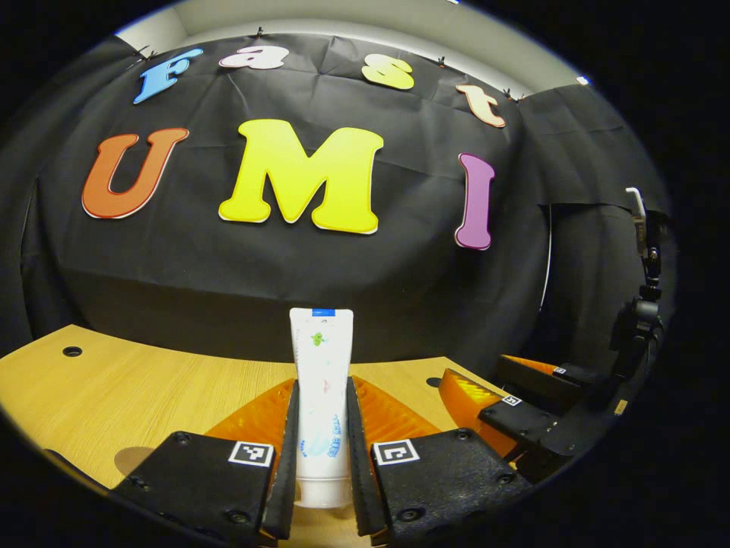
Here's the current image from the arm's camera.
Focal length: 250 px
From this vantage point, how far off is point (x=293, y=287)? ~48.7 cm
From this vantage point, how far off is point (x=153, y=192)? ~34.4 cm
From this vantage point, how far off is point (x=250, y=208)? ~44.6 cm
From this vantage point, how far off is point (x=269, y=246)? ~46.7 cm
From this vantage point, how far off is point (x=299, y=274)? ~49.1 cm
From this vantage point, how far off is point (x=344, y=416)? ~10.4 cm
